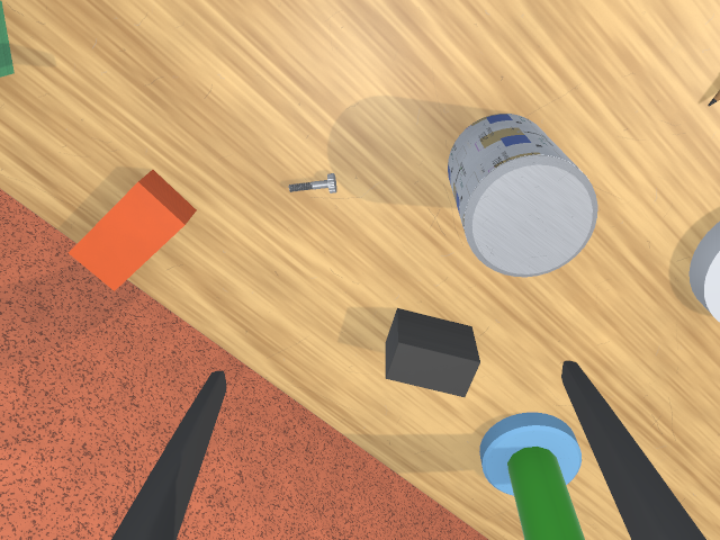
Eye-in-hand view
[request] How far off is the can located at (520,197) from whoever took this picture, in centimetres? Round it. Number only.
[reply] 32
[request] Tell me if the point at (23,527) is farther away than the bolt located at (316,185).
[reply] yes
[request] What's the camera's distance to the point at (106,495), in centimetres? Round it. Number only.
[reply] 71
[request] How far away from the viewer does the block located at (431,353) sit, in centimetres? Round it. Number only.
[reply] 44
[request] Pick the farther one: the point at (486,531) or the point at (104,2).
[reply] point at (486,531)
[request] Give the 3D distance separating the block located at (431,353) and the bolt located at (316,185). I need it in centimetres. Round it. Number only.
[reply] 15
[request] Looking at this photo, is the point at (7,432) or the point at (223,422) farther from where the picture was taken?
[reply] point at (223,422)
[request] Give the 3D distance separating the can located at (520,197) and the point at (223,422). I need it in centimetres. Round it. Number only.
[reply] 75
